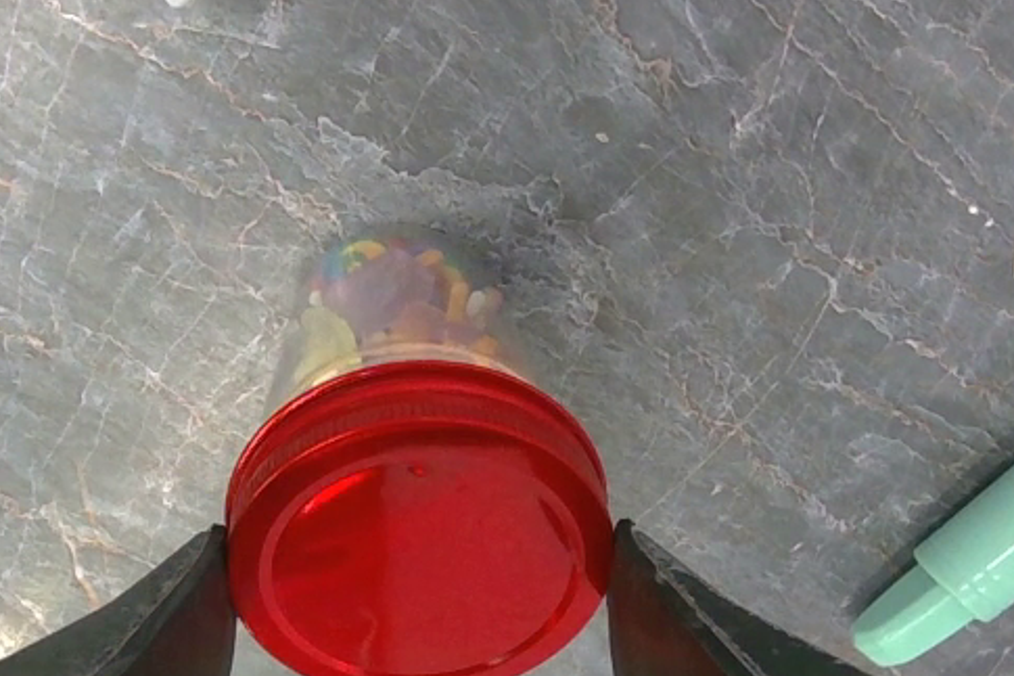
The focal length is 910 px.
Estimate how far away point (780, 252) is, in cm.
26.6
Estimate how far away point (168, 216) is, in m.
0.251
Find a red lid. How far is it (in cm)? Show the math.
Position in the image: (417, 511)
Edges: (231, 544), (606, 513)
Apparent size = √((606 − 231)² + (544 − 513)²) = 376 px
Actual size ≈ 5.8 cm
Depth = focal length × actual size ÷ apparent size = 910 × 5.8 ÷ 376 = 14.0 cm
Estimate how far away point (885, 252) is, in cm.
26.8
